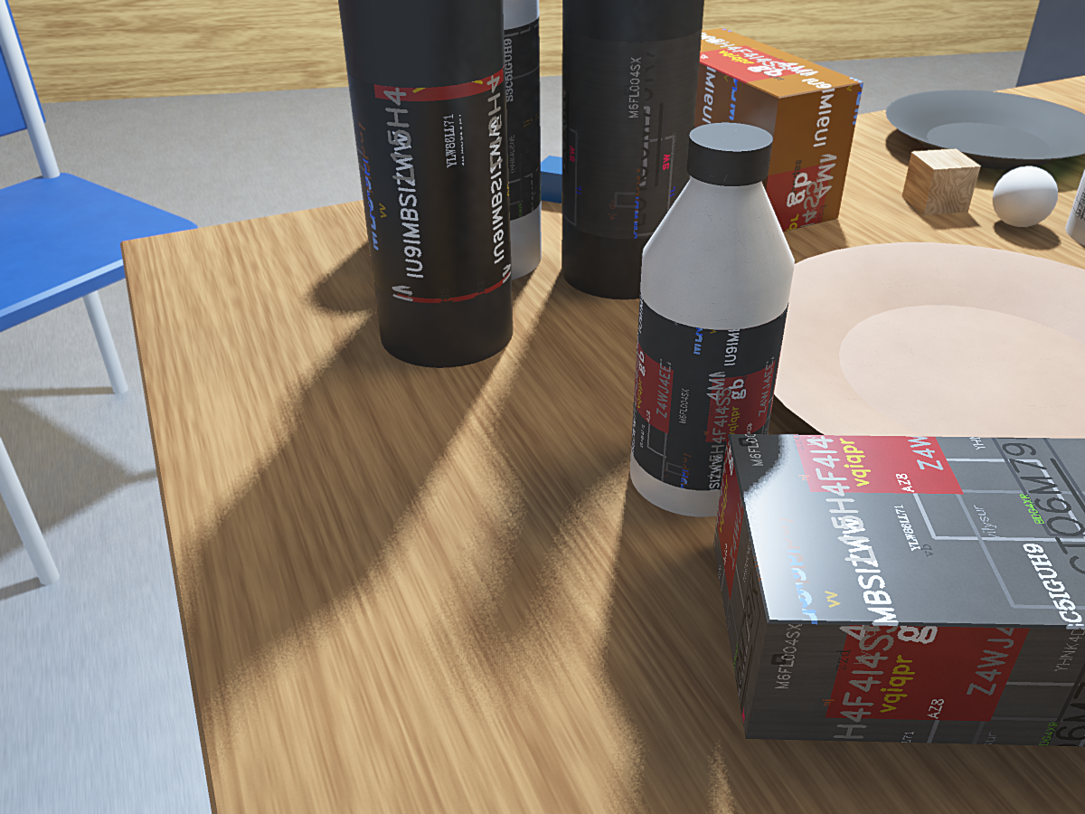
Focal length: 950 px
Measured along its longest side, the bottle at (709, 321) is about 16.4cm.
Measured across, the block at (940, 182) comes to 4.5cm.
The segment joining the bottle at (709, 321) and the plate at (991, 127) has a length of 58.4cm.
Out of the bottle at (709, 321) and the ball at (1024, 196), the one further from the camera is the ball.
